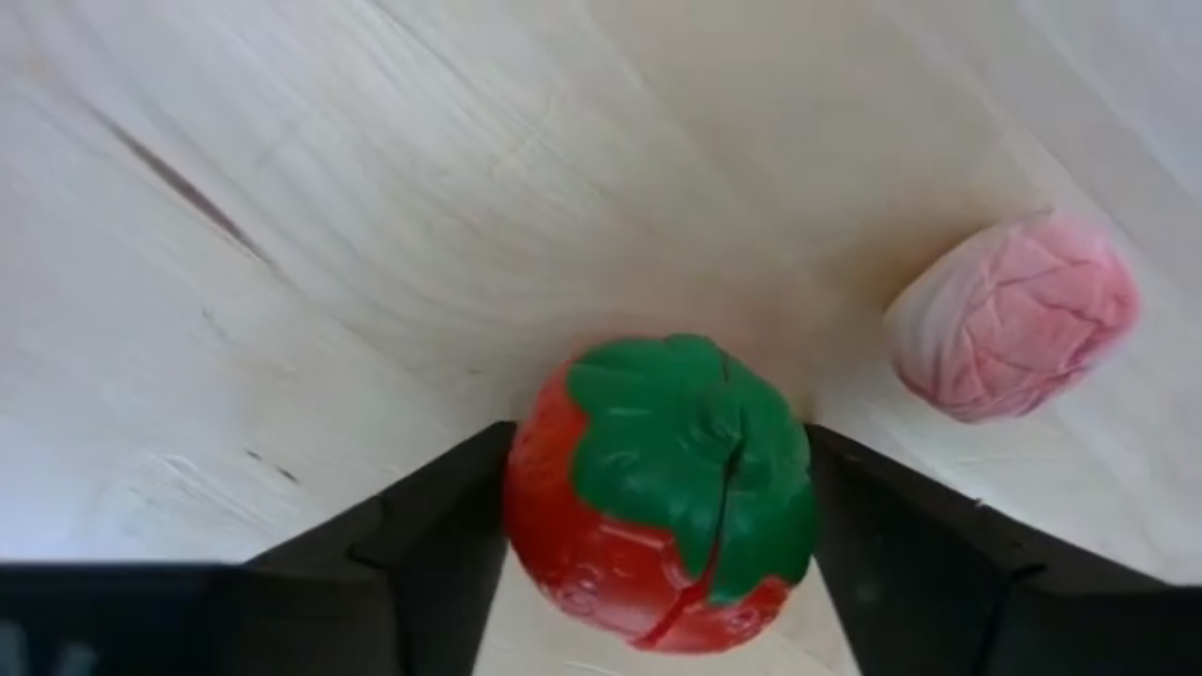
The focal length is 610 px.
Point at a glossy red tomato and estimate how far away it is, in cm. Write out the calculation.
Location: (656, 492)
Edge pixels: (535, 404), (793, 585)
Size in the image = sqrt((793 - 535)**2 + (585 - 404)**2) = 315 px
Real size ~ 4.0 cm
Distance from the camera = focal length * real size / size in the image = 610 * 4.0 / 315 = 7.7 cm
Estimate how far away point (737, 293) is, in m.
0.094
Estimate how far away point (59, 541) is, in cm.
11.5
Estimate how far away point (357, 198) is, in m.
0.088
